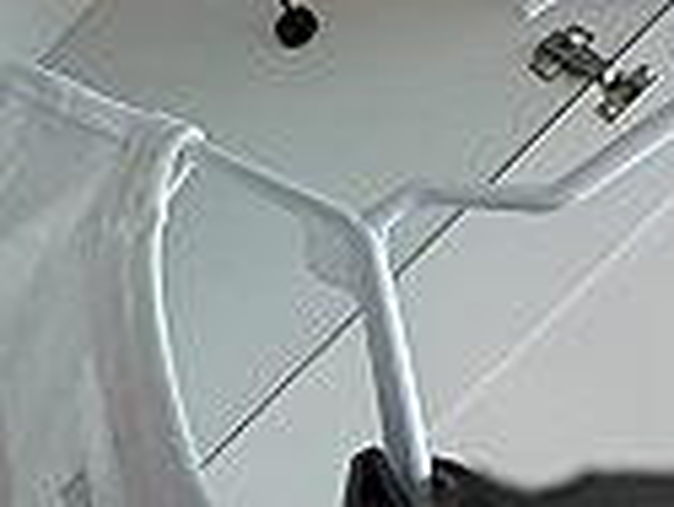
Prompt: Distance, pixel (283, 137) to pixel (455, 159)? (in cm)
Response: Around 13.6 cm, point to point.

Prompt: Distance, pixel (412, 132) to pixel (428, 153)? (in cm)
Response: Around 2.0 cm, point to point.

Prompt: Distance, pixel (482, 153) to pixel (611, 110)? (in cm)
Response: Around 9.3 cm, point to point.

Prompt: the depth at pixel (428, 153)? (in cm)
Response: The camera is 36.3 cm from pixel (428, 153).

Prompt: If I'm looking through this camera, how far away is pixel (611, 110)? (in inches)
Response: 13.9 in from the camera.

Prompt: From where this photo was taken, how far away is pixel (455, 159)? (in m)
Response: Somewhere near 0.360 m.

